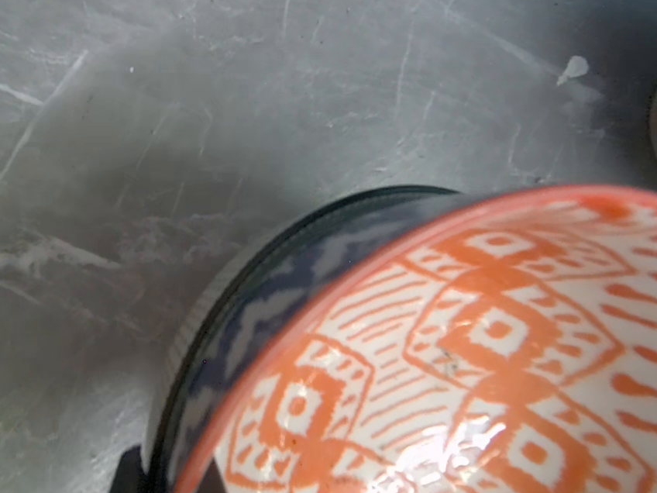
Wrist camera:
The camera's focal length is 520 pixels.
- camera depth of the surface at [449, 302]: 141 mm
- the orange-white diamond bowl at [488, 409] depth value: 153 mm
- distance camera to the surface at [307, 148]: 175 mm
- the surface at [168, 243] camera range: 159 mm
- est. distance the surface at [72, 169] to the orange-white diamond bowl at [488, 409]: 128 mm
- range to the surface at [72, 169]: 145 mm
